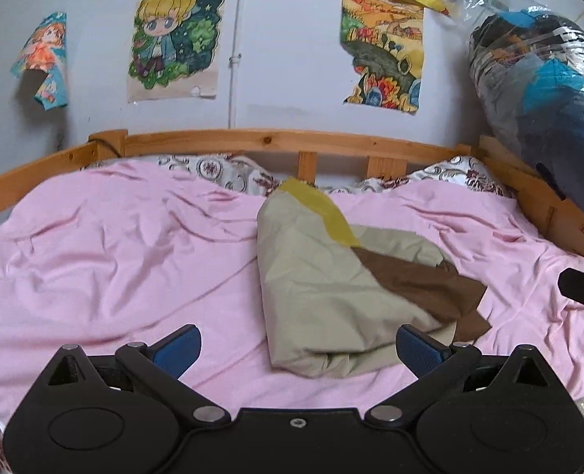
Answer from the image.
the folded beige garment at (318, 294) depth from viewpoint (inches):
11.7
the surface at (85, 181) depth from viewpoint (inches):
16.6
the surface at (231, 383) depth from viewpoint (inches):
10.7
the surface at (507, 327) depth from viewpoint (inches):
13.4
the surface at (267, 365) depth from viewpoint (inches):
11.8
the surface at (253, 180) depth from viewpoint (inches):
27.5
